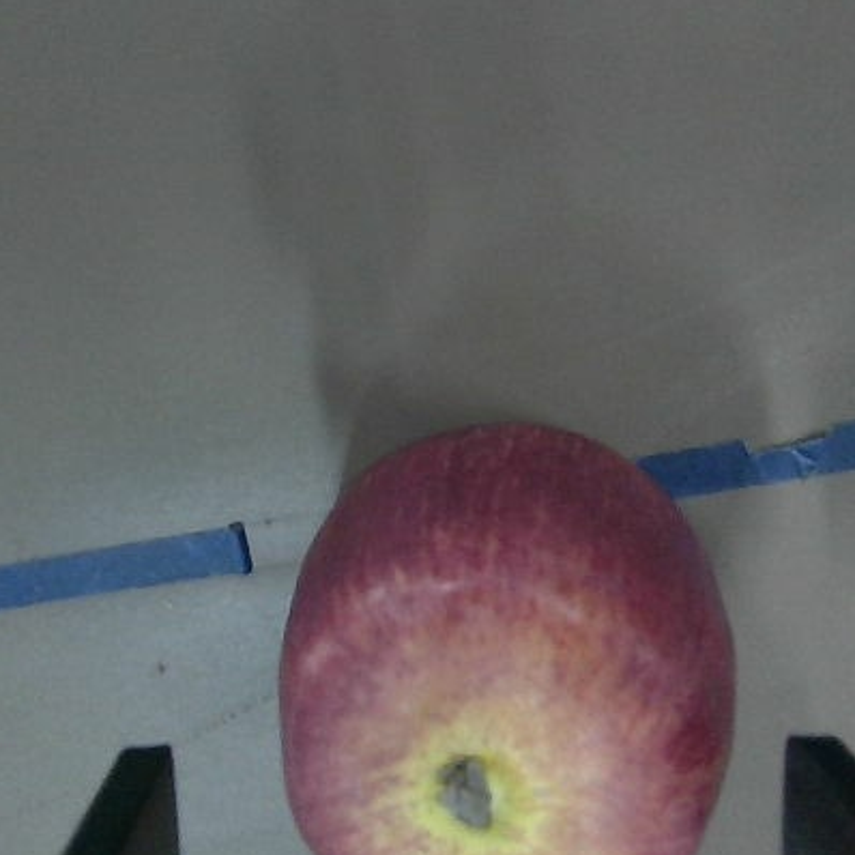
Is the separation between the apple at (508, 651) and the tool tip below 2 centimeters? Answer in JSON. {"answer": false}
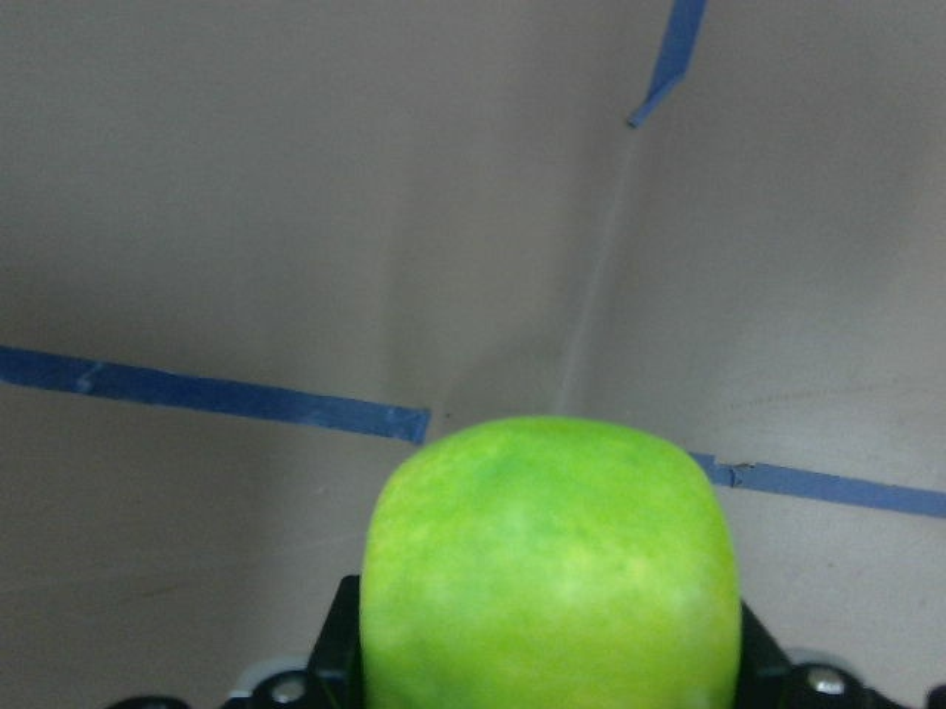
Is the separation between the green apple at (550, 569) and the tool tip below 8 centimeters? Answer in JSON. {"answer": true}
